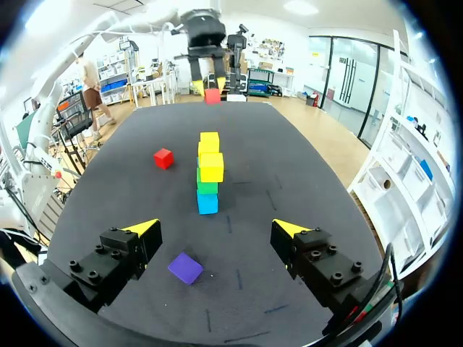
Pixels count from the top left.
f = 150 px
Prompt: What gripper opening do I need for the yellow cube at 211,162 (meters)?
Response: 0.031 m.

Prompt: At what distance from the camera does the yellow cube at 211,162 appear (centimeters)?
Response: 20.1 cm.

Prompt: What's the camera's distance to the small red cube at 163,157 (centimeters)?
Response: 30.5 cm.

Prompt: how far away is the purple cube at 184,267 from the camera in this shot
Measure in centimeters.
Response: 14.9 cm.

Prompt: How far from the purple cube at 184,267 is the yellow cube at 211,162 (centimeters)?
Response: 13.8 cm.

